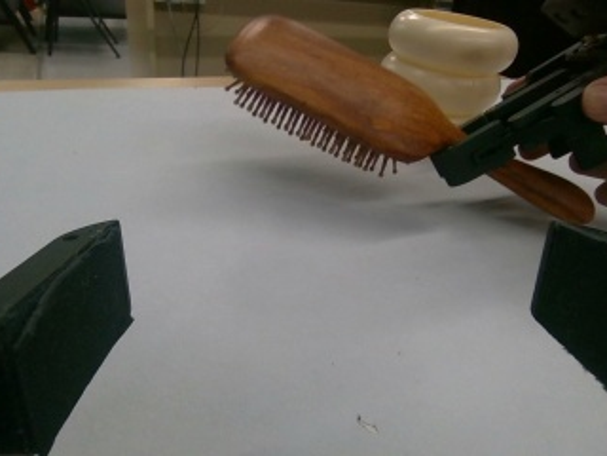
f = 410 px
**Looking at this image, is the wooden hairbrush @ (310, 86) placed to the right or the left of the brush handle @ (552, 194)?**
Left

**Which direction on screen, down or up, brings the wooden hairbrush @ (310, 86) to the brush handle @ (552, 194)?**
Down

